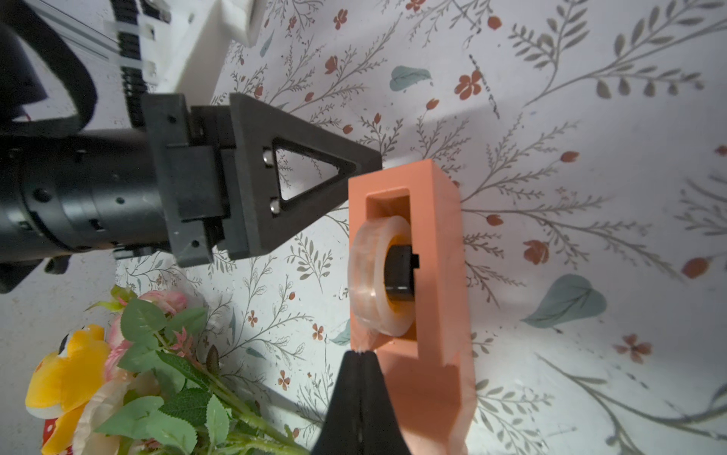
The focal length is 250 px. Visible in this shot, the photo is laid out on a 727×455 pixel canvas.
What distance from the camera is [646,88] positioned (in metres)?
0.116

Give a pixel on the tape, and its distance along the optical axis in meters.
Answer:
[371,276], 0.101 meters

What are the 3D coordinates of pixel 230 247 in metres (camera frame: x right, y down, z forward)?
(-0.055, 0.010, 0.106)

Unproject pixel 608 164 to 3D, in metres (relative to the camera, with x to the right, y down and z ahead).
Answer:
(0.117, -0.026, 0.119)

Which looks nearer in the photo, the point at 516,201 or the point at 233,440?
the point at 516,201

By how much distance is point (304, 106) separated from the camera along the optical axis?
0.242 meters

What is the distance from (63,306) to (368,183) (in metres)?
0.674

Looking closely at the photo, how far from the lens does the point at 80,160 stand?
10.6 centimetres

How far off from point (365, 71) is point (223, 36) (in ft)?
0.358

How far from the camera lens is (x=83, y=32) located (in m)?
0.474

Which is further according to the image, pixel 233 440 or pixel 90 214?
pixel 233 440

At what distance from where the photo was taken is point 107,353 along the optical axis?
41.5cm

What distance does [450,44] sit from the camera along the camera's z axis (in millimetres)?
170

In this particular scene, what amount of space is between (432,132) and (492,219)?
0.066 m

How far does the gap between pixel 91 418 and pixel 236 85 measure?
33.9 cm

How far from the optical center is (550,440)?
0.119m

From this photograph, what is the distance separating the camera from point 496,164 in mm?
146
